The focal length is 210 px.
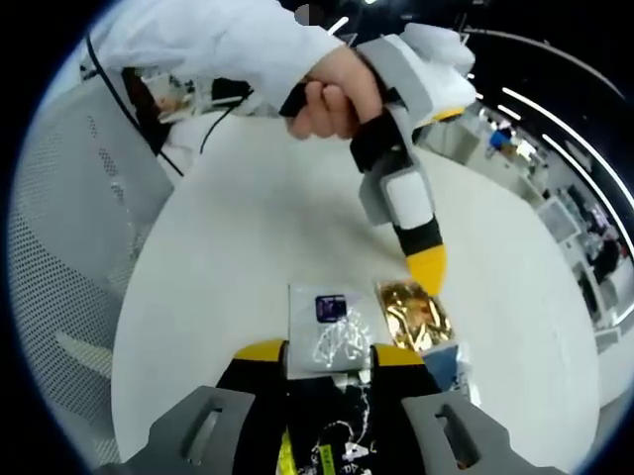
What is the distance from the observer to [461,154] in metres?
2.27

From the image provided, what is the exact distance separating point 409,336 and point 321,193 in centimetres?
17.2

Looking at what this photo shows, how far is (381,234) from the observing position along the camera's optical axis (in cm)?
20.9

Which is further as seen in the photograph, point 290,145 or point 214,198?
point 290,145

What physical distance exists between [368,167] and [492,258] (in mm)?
259

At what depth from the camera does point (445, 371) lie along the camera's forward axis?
122mm

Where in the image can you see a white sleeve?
(198, 40)

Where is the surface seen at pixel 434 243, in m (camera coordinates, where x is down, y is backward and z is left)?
(-0.001, -0.120, -0.066)

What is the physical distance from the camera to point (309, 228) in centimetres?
19.2

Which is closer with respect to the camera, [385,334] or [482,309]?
[385,334]

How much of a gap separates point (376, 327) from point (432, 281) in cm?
5.2

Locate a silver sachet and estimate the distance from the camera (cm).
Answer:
(327,332), 13.3 cm

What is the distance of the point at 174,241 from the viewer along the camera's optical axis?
0.15m

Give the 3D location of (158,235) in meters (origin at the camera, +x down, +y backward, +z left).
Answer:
(-0.010, -0.145, 0.158)

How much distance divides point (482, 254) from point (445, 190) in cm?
14.9

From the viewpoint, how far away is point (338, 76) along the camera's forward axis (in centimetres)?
9.3

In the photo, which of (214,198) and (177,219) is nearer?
(177,219)

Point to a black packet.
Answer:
(337, 435)

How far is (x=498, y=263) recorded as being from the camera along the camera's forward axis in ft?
0.78

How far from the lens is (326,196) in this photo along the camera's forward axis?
0.23 metres

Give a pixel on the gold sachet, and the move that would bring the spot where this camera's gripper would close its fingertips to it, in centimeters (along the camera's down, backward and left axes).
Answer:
(416, 318), offset (0.5, -2.6, -6.0)
